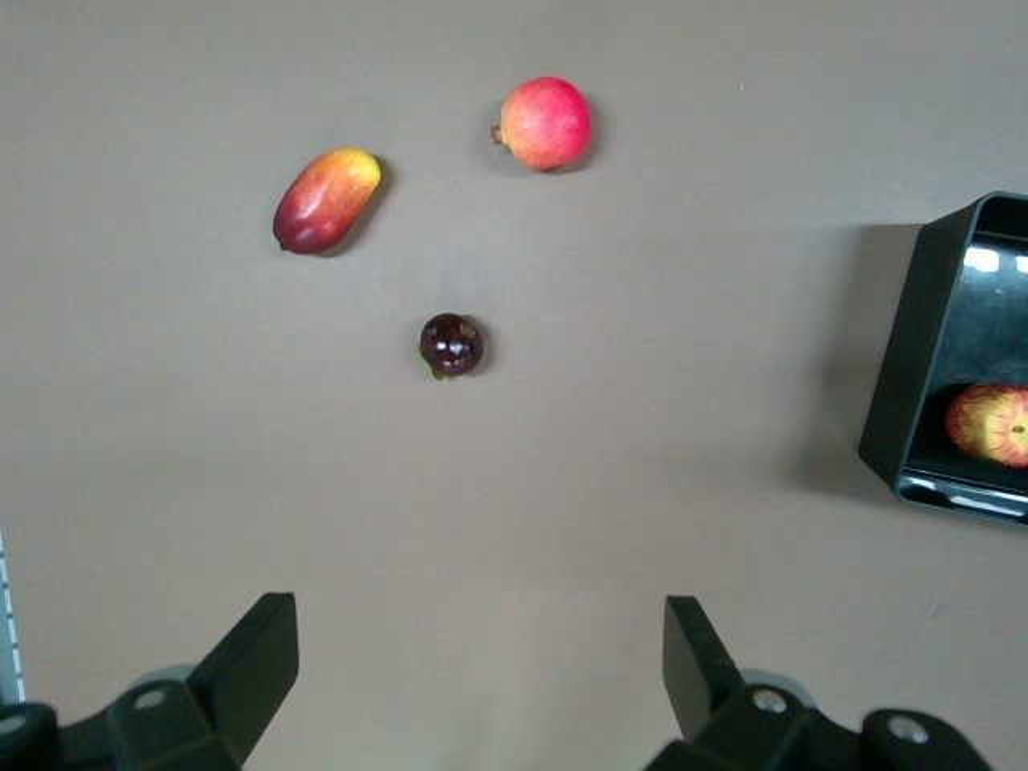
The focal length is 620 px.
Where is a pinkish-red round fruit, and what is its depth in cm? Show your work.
Location: (543, 127)
Opposite edges: (509, 94), (584, 152)
Apparent size = √((584 - 509)² + (152 - 94)²) = 95 px
True size ≈ 8.0 cm
Depth = focal length · true size / apparent size = 620 · 8.0 / 95 = 52.2 cm
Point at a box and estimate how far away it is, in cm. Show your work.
Location: (958, 336)
Opposite edges: (943, 217), (943, 508)
Apparent size = 508 - 217 = 291 px
True size ≈ 25.9 cm
Depth = focal length · true size / apparent size = 620 · 25.9 / 291 = 55.2 cm
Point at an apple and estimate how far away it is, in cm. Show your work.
Location: (987, 416)
Opposite edges: (987, 384), (987, 458)
Apparent size = 458 - 384 = 74 px
True size ≈ 6.3 cm
Depth = focal length · true size / apparent size = 620 · 6.3 / 74 = 52.8 cm
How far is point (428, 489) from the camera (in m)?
0.66
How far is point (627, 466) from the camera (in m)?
0.62
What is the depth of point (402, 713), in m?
0.70
